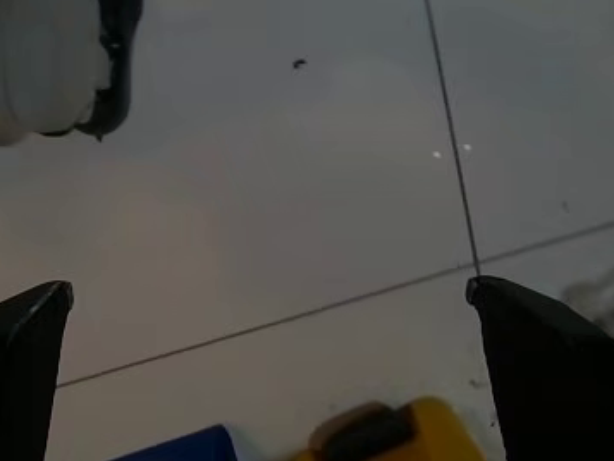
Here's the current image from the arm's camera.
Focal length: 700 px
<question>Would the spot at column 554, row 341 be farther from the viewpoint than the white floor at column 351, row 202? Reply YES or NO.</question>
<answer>NO.</answer>
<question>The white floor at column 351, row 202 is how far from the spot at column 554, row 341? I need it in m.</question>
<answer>Somewhere around 0.54m.</answer>
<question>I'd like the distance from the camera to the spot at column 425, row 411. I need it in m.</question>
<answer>Maybe 0.70m.</answer>
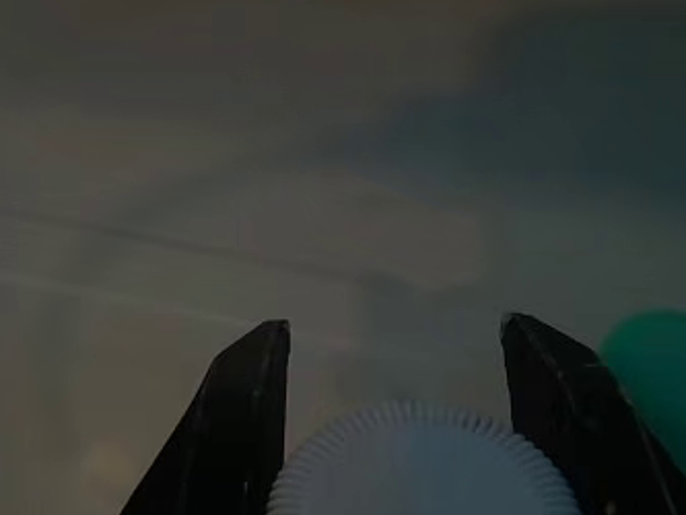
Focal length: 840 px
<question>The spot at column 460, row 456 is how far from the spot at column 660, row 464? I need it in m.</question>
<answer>Somewhere around 0.02m.</answer>
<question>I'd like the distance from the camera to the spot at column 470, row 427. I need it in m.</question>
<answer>Maybe 0.08m.</answer>
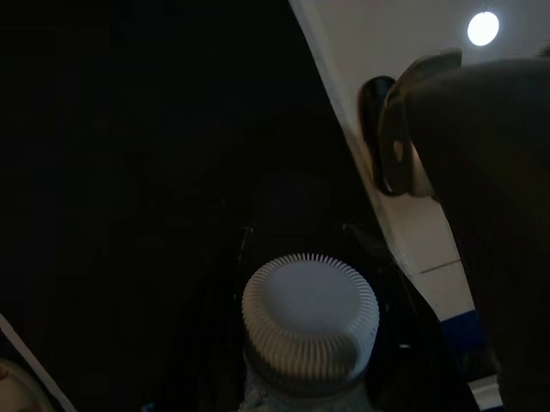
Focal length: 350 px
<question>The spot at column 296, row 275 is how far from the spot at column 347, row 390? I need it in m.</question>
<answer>Somewhere around 0.03m.</answer>
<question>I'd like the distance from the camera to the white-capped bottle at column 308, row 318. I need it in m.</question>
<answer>Maybe 0.07m.</answer>
